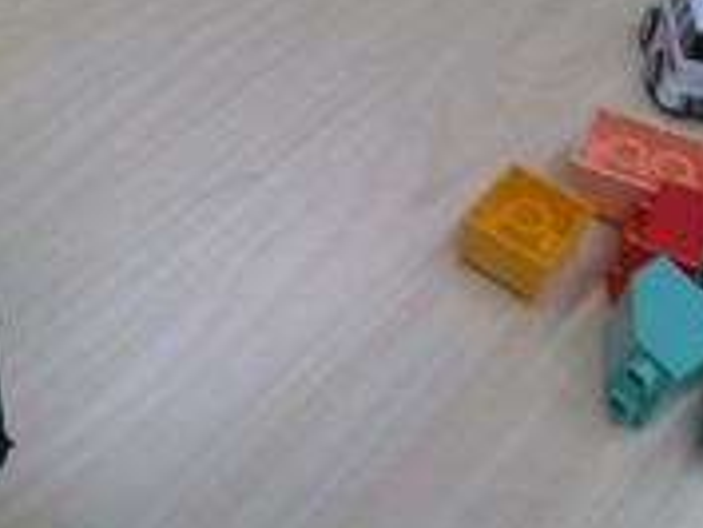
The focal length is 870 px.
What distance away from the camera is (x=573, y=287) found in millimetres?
290

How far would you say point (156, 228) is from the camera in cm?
29.5

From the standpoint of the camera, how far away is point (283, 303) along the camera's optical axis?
27.9 cm

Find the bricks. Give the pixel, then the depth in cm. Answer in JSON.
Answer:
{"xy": [681, 287], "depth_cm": 25.3}

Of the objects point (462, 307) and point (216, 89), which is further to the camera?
point (216, 89)

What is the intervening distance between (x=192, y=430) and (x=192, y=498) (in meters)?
0.02

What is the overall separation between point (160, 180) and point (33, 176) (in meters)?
0.05

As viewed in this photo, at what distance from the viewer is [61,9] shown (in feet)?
1.19

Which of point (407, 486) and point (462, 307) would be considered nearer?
point (407, 486)

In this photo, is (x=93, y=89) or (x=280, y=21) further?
(x=280, y=21)

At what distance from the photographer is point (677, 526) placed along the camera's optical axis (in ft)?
0.80

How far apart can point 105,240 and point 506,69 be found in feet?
0.58

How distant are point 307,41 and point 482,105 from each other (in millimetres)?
78

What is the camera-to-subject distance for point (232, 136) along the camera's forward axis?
323mm

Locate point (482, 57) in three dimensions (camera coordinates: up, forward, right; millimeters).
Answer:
(85, 358, 54)

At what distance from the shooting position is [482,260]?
28.3 centimetres

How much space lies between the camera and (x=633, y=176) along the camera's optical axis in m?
0.30

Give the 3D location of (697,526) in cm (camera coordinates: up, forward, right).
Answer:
(-7.3, 24.3, 9.6)
